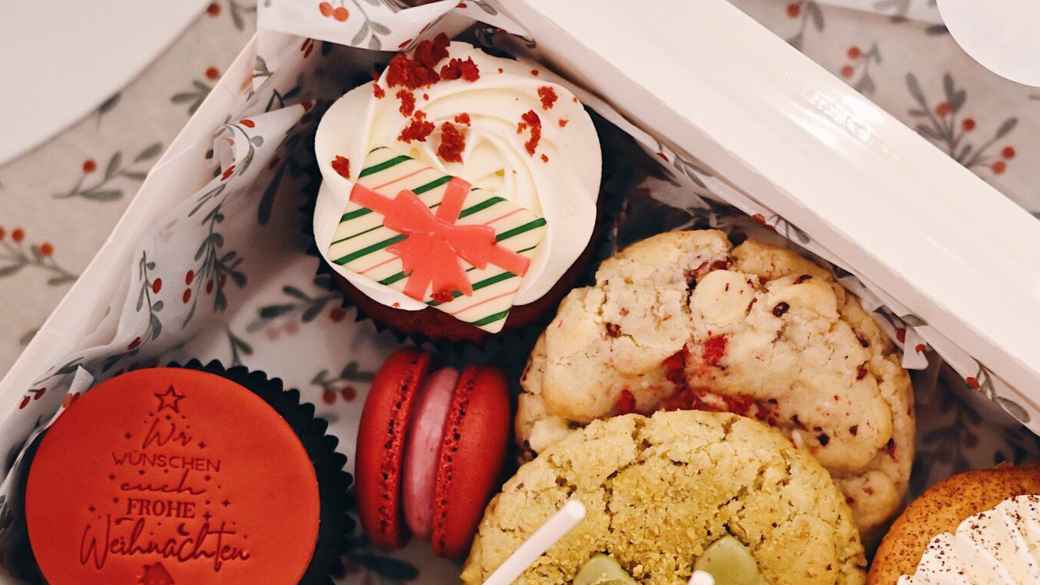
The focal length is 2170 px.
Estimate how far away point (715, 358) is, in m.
0.478
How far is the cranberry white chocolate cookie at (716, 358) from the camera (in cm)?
49.3
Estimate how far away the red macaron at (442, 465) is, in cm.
50.2
